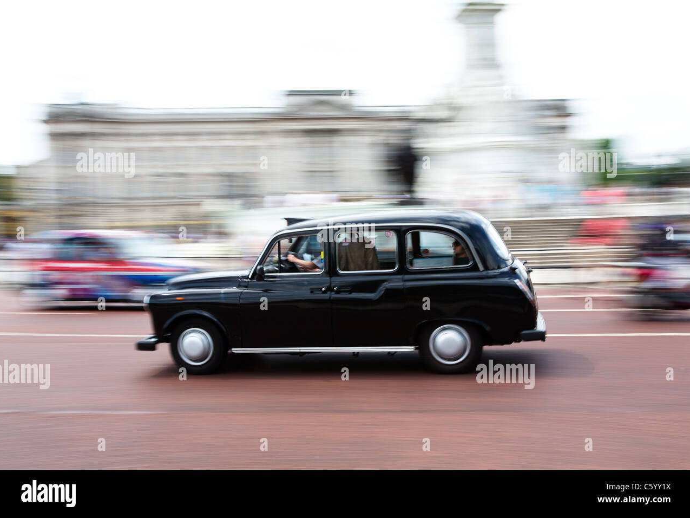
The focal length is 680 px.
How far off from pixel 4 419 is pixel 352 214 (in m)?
3.79

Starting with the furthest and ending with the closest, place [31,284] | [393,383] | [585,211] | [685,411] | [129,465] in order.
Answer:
[585,211]
[31,284]
[393,383]
[685,411]
[129,465]

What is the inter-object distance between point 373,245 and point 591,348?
127 inches

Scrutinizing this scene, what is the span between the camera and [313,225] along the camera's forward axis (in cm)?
705

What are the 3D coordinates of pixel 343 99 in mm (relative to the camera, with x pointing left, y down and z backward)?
(149, -14637, -62688)

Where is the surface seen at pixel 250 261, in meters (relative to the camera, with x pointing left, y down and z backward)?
(2.62, 0.07, -18.91)

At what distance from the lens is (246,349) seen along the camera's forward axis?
7.06 metres

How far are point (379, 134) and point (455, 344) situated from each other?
192 ft

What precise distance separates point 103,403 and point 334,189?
2356 inches

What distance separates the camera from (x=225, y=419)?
224 inches

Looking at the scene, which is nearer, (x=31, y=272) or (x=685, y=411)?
(x=685, y=411)

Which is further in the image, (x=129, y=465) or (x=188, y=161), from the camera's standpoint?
(x=188, y=161)

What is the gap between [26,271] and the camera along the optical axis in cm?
1462

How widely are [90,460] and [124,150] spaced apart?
6151cm

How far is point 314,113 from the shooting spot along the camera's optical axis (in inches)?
2483

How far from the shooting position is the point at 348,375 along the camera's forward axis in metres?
7.07

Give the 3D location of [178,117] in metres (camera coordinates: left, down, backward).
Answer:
(15.13, -12.84, -62.17)

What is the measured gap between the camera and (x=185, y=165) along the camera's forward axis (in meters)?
64.9

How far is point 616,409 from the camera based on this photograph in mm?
5704

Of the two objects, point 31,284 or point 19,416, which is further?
point 31,284

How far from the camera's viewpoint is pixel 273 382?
6903mm

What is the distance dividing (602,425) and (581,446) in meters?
0.56

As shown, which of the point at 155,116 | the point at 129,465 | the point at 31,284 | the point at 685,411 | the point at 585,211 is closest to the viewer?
the point at 129,465
